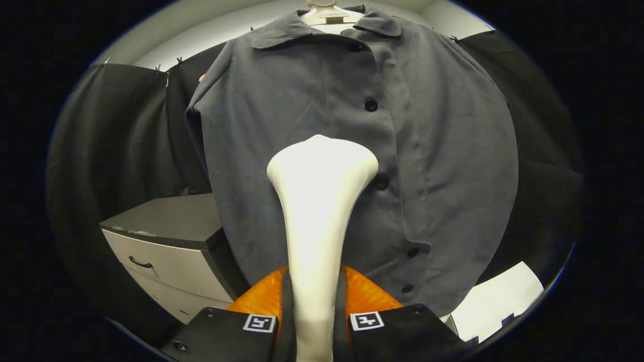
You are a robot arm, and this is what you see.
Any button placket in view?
Yes
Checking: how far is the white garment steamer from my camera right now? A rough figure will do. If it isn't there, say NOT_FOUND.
That's 13 cm.
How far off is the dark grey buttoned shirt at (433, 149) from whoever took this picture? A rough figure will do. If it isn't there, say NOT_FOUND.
Approximately 18 cm.
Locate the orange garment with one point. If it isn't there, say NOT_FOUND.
NOT_FOUND
